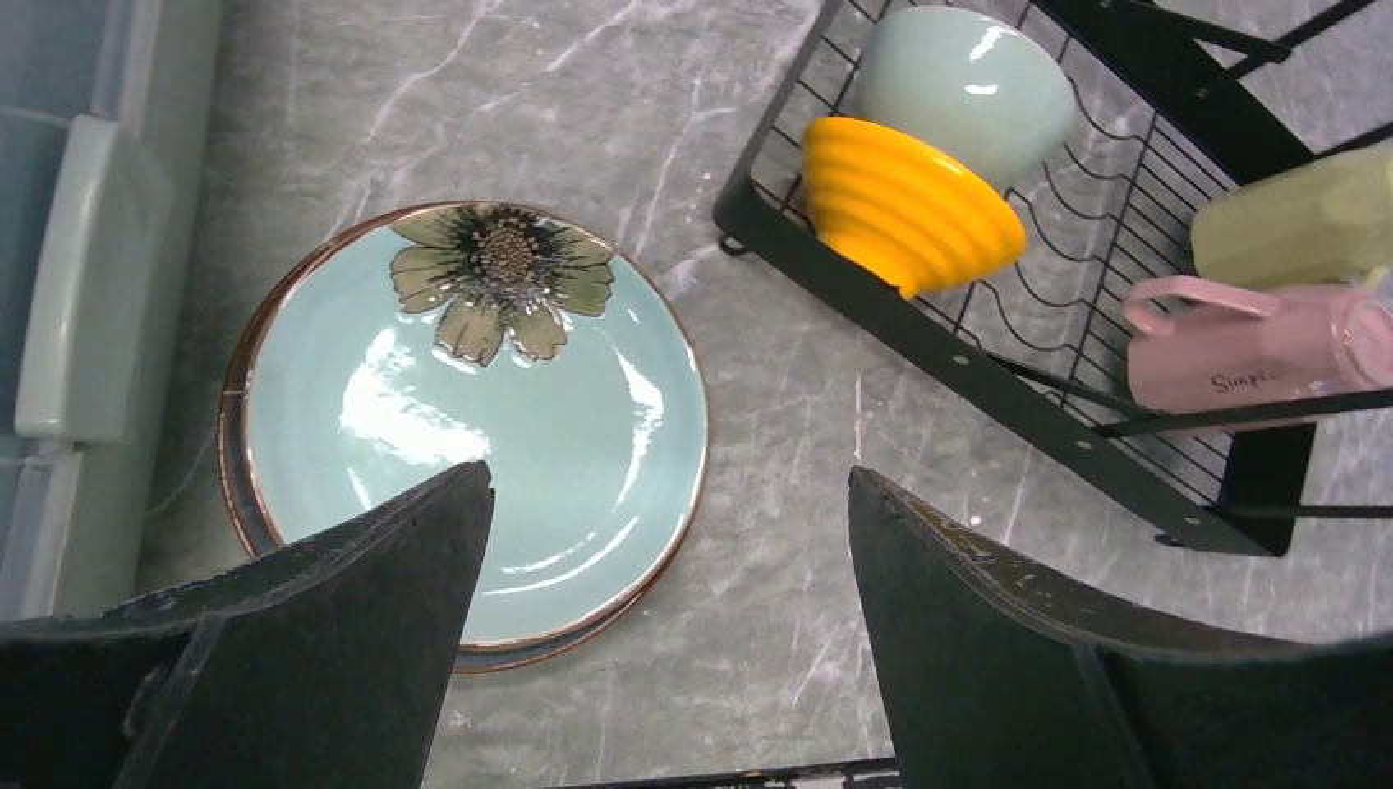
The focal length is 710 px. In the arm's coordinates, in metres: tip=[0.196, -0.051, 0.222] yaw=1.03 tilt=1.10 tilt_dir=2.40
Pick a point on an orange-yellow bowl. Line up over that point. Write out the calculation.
Orange-yellow bowl: at (912, 217)
Spot straight below the gripper: (533, 504)
Error right in the picture: about 0.151 m
Error up in the picture: about 0.129 m
Picture right, in the arm's axes = (cos(yaw), sin(yaw)) = (cos(1.03), sin(1.03)) = (0.515, 0.857)
Picture up, in the arm's axes = (-sin(yaw), cos(yaw)) = (-0.857, 0.515)
Move = error right * picture right + error up * picture up = 0.151 * (0.515, 0.857) + 0.129 * (-0.857, 0.515) = (-0.033, 0.196) m
Goal = tip + move = (0.196, -0.051) + (-0.033, 0.196) = (0.163, 0.145) m
Distance to move = sqrt((-0.033)^2 + 0.196^2) = 0.199 m
Already lined up (within 0.02 m)? 0.199 >= 0.02, so no
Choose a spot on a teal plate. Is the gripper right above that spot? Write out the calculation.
Teal plate: at (467, 337)
Spot straight below the gripper: (533, 504)
Error right in the picture: about -0.034 m
Error up in the picture: about 0.076 m
Picture right, in the arm's axes = (cos(yaw), sin(yaw)) = (cos(1.03), sin(1.03)) = (0.515, 0.857)
Picture up, in the arm's axes = (-sin(yaw), cos(yaw)) = (-0.857, 0.515)
Move = error right * picture right + error up * picture up = -0.034 * (0.515, 0.857) + 0.076 * (-0.857, 0.515) = (-0.083, 0.010) m
Goal = tip + move = (0.196, -0.051) + (-0.083, 0.010) = (0.113, -0.041) m
Distance to move = sqrt((-0.083)^2 + 0.010^2) = 0.084 m
Lined up (within 0.02 m)? 0.084 >= 0.02, so no
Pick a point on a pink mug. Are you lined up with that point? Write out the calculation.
Pink mug: at (1293, 344)
Spot straight below the gripper: (533, 504)
Error right in the picture: about 0.384 m
Error up in the picture: about 0.088 m
Picture right, in the arm's axes = (cos(yaw), sin(yaw)) = (cos(1.03), sin(1.03)) = (0.515, 0.857)
Picture up, in the arm's axes = (-sin(yaw), cos(yaw)) = (-0.857, 0.515)
Move = error right * picture right + error up * picture up = 0.384 * (0.515, 0.857) + 0.088 * (-0.857, 0.515) = (0.122, 0.374) m
Goal = tip + move = (0.196, -0.051) + (0.122, 0.374) = (0.318, 0.323) m
Distance to move = sqrt(0.122^2 + 0.374^2) = 0.393 m
Lined up (within 0.02 m)? 0.393 >= 0.02, so no
